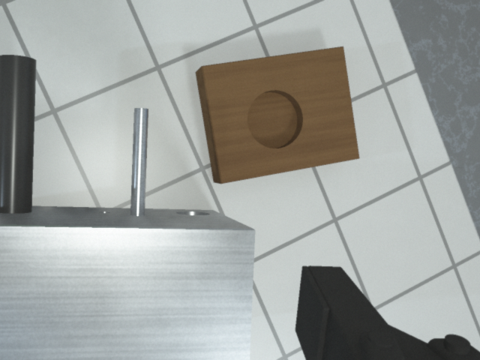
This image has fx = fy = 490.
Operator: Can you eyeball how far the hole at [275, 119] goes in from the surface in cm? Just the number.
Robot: 0.7
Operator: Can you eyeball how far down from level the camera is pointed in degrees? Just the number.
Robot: 74
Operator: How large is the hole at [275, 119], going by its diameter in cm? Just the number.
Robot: 2.6
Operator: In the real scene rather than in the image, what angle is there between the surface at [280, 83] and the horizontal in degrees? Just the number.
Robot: 0
